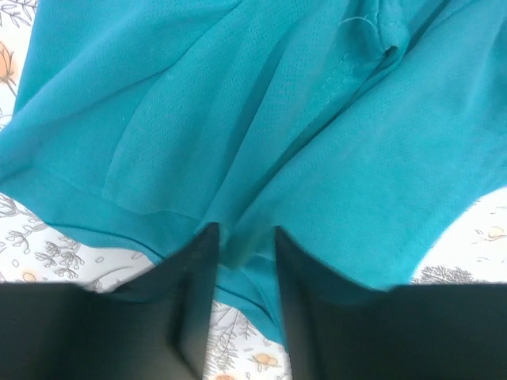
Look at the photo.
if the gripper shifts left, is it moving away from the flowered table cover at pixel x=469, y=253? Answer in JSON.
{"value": true}

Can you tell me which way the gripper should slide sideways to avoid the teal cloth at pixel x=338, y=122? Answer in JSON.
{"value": "left"}

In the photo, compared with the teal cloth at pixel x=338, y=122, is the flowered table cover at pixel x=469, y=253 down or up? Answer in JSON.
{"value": "down"}

